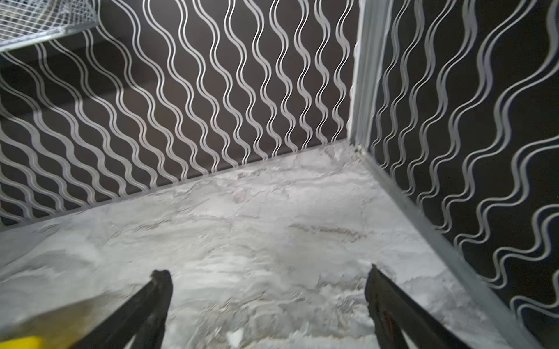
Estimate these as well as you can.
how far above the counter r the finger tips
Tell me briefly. The tips are 0.201 metres up.
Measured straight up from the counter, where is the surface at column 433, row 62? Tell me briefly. Its height is 0.187 metres.
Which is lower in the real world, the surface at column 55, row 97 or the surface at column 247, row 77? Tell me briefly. The surface at column 247, row 77 is lower.
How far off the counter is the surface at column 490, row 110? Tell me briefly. It's 0.161 metres up.
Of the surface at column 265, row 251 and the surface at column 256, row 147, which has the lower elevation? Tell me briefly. It's the surface at column 265, row 251.
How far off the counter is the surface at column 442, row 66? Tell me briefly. It's 0.185 metres up.
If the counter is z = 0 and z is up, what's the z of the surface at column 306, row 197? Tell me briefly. It's 0.000 metres up.
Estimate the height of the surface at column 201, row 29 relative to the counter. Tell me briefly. It's 0.268 metres up.
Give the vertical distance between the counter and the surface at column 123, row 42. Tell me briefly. Its height is 0.276 metres.
